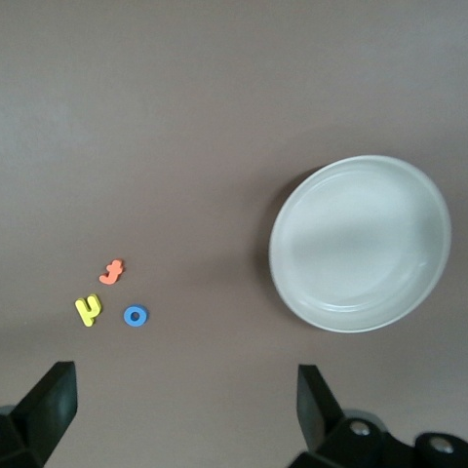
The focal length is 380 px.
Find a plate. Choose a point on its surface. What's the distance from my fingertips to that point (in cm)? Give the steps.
Where the fingertips would meet: at (190, 372), depth: about 16.4 cm
Plate: at (361, 243), depth: about 42.3 cm
Forward = object depth - fingertip depth = 42.3 - 16.4 = 25.9 cm
Right of the fingertips: about 17.5 cm
Down from the fingertips: about -5.1 cm
Distance = sqrt(forward^2 + right^2 + down^2) = sqrt(25.9^2 + 17.5^2 + (-5.1)^2) = 31.7 cm
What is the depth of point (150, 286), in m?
0.428
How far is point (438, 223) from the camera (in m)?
0.407
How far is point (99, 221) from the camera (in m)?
0.407
